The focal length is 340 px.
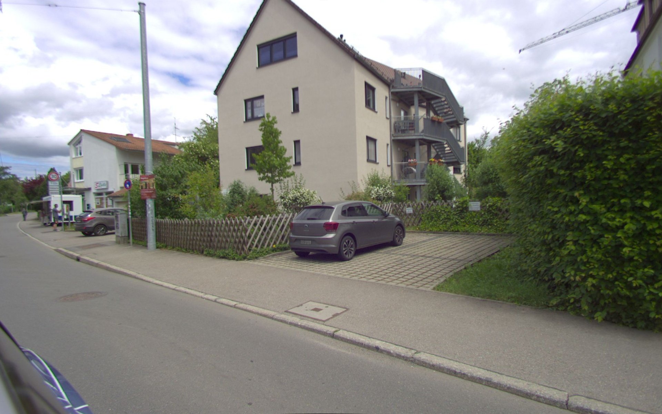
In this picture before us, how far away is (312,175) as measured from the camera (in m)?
18.1

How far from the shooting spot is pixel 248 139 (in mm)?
20202

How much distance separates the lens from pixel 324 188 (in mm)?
17699

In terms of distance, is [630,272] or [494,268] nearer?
[630,272]

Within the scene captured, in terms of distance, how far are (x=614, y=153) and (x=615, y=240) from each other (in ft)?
2.97

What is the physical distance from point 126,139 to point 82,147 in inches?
180

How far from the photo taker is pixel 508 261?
686cm

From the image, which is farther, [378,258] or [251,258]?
[251,258]

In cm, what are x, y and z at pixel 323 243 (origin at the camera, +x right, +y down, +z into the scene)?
(-5, 86, 810)

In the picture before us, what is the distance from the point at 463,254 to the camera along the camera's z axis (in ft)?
27.6

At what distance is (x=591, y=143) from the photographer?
383cm

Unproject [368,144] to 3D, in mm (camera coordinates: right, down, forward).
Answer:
(2275, -3228, 18448)

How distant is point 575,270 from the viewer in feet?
13.8

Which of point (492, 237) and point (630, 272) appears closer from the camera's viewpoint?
point (630, 272)

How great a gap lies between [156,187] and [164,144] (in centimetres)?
3617

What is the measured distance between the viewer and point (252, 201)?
35.0ft

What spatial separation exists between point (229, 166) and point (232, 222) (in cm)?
1231

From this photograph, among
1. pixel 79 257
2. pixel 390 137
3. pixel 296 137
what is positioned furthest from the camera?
pixel 390 137

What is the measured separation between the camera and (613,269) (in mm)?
3764

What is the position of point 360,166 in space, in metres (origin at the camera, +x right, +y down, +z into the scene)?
(1.74, -1.89, 17.13)

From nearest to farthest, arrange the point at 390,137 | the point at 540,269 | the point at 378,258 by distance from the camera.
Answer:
the point at 540,269, the point at 378,258, the point at 390,137

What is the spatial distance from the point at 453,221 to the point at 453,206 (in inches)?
25.7

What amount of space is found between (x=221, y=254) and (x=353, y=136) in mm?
9473
